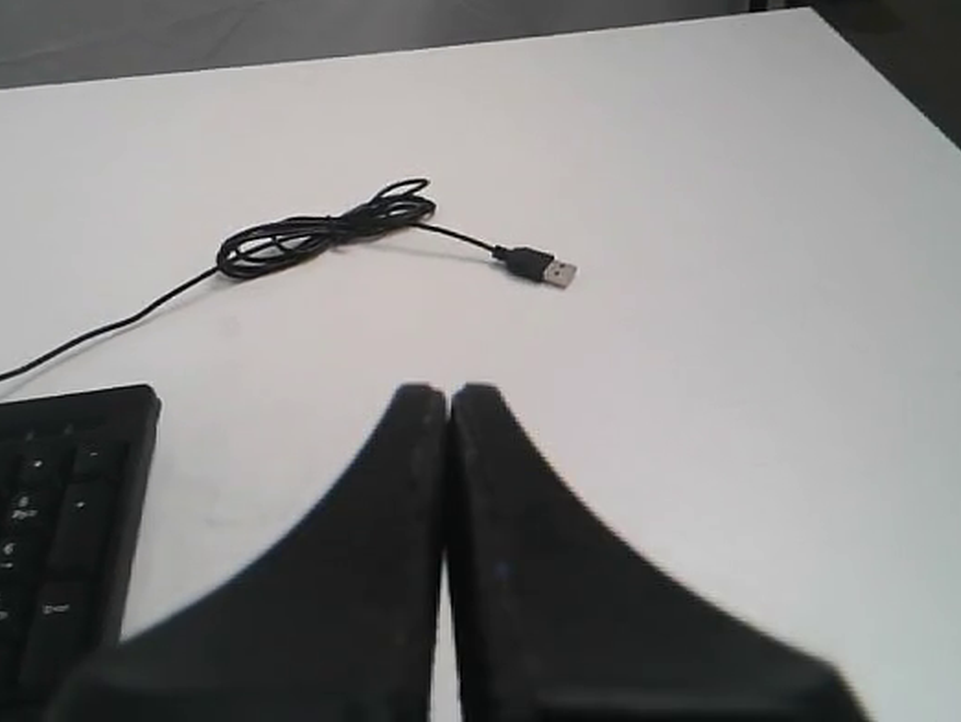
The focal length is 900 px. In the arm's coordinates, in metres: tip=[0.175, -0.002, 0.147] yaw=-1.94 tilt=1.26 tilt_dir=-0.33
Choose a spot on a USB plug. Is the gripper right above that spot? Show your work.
USB plug: pixel (545, 271)
Going straight down, the gripper lands: below the image
Error right in the image ≈ 0.036 m
Error up in the image ≈ 0.256 m
Image right, in the arm's axes = (cos(yaw), sin(yaw)) = (cos(-1.94), sin(-1.94)) = (-0.361, -0.933)
Image up, in the arm's axes = (-sin(yaw), cos(yaw)) = (0.933, -0.361)
Move = error right * image right + error up * image up = 0.036 * (-0.361, -0.933) + 0.256 * (0.933, -0.361) = (0.226, -0.126) m
Goal = tip + move = (0.175, -0.002) + (0.226, -0.126) = (0.401, -0.128) m
Distance to move = sqrt(0.226^2 + (-0.126)^2) = 0.259 m
Lined up (within 0.02 m)? 0.259 >= 0.02, so no
